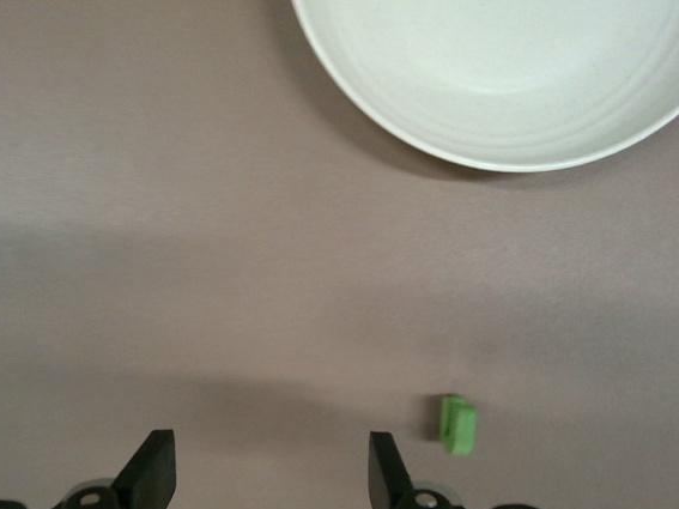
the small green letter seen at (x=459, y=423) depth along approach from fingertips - 43 mm
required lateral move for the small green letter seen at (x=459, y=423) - Right
